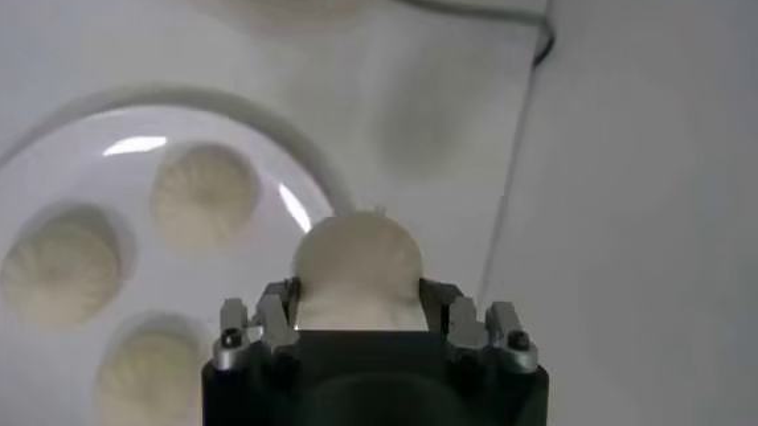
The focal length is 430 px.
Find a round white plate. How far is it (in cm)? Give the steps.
Location: (19, 368)
Endpoints: (41, 137), (156, 326)
Size in the image = √((156 - 41)² + (326 - 137)²) = 221 px
Actual size ≈ 19.1 cm
Distance from the camera = focal length · actual size / size in the image = 430 · 19.1 / 221 = 37.2 cm
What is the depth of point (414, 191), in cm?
46.0
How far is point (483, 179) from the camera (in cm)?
48.3
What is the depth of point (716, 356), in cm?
57.9
